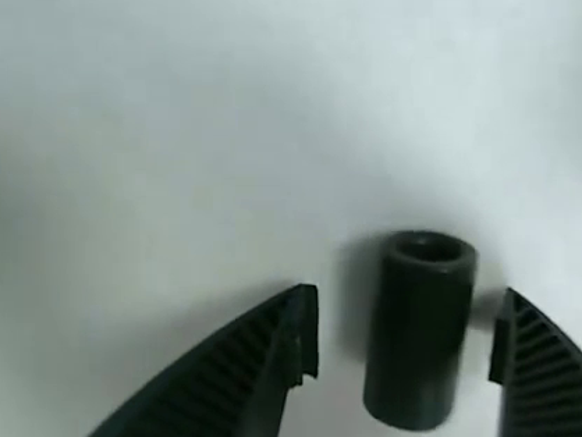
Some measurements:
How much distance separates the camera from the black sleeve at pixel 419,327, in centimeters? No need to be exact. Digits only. 12
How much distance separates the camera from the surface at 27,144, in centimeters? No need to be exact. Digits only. 13
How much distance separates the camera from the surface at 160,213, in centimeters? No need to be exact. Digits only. 13
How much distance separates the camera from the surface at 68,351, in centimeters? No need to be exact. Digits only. 14
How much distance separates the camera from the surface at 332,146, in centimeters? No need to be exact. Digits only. 12
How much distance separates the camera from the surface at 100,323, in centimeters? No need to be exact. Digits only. 14
